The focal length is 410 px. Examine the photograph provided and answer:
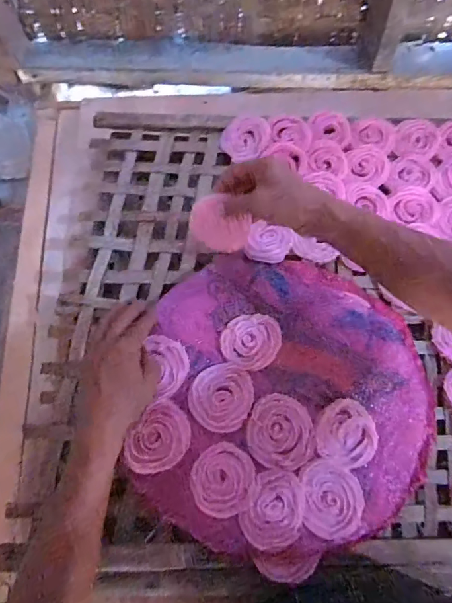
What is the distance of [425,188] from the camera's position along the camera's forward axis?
1.927 feet

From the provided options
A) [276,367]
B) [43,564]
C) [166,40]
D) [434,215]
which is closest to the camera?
[43,564]

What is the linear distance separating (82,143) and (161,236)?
0.230 metres

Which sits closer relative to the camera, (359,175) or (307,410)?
(307,410)

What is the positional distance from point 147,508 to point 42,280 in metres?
0.331

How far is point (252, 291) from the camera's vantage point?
0.529 m

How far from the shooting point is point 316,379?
49.1cm

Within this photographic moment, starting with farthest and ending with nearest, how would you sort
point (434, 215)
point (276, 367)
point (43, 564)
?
point (434, 215) → point (276, 367) → point (43, 564)

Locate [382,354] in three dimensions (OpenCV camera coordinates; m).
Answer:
(0.193, 0.065, 0.500)

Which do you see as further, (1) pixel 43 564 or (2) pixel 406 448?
(2) pixel 406 448

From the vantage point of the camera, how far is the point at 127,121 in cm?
61.1

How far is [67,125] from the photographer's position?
0.662 meters

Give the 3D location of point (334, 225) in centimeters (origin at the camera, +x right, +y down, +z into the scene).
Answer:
(11.1, -7.8, 41.8)

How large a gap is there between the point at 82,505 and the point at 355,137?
600 millimetres

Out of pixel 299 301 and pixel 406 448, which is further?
pixel 299 301

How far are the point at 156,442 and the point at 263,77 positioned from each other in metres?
0.694

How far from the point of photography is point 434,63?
2.639 feet

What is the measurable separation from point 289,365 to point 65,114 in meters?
0.548

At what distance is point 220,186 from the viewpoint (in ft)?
1.573

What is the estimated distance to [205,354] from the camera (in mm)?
487

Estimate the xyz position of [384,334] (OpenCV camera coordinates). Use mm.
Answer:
(199, 42, 510)

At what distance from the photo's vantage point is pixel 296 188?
1.380 feet

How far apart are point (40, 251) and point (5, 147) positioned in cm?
28.4
